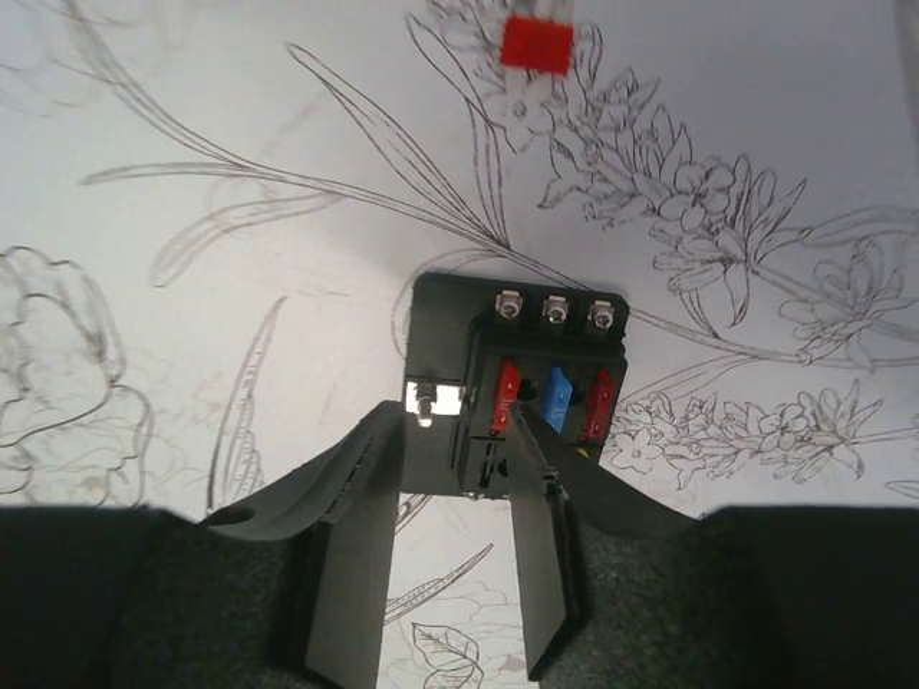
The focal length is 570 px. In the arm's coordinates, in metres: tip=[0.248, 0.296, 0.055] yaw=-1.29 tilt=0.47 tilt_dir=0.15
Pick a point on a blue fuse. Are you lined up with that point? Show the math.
Blue fuse: pixel (556, 398)
Going straight down, the gripper lands at: (438, 351)
Error right in the image ≈ 0.034 m
Error up in the image ≈ -0.005 m
Image right, in the arm's axes = (cos(yaw), sin(yaw)) = (cos(-1.29), sin(-1.29)) = (0.277, -0.961)
Image up, in the arm's axes = (-sin(yaw), cos(yaw)) = (0.961, 0.277)
Move = error right * image right + error up * image up = 0.034 * (0.277, -0.961) + (-0.005) * (0.961, 0.277) = (0.005, -0.034) m
Goal = tip + move = (0.248, 0.296) + (0.005, -0.034) = (0.253, 0.262) m
Length of the move = sqrt(0.005^2 + (-0.034)^2) = 0.034 m
Lined up (within 0.02 m)? 0.034 >= 0.02, so no
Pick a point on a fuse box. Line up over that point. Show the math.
Fuse box: pixel (493, 343)
Going straight down, the gripper lands at: (438, 351)
Error right in the image ≈ 0.017 m
Error up in the image ≈ 0.009 m
Image right, in the arm's axes = (cos(yaw), sin(yaw)) = (cos(-1.29), sin(-1.29)) = (0.277, -0.961)
Image up, in the arm's axes = (-sin(yaw), cos(yaw)) = (0.961, 0.277)
Move = error right * image right + error up * image up = 0.017 * (0.277, -0.961) + 0.009 * (0.961, 0.277) = (0.013, -0.014) m
Goal = tip + move = (0.248, 0.296) + (0.013, -0.014) = (0.261, 0.282) m
Length of the move = sqrt(0.013^2 + (-0.014)^2) = 0.019 m
Lined up to begin with (within 0.02 m)? 0.019 < 0.02, so yes
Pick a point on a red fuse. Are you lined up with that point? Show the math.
Red fuse: pixel (509, 383)
Going straight down, the gripper lands at: (438, 351)
Error right in the image ≈ 0.021 m
Error up in the image ≈ -0.001 m
Image right, in the arm's axes = (cos(yaw), sin(yaw)) = (cos(-1.29), sin(-1.29)) = (0.277, -0.961)
Image up, in the arm's axes = (-sin(yaw), cos(yaw)) = (0.961, 0.277)
Move = error right * image right + error up * image up = 0.021 * (0.277, -0.961) + (-0.001) * (0.961, 0.277) = (0.005, -0.020) m
Goal = tip + move = (0.248, 0.296) + (0.005, -0.020) = (0.253, 0.276) m
Length of the move = sqrt(0.005^2 + (-0.020)^2) = 0.021 m
Lined up (within 0.02 m)? 0.021 >= 0.02, so no
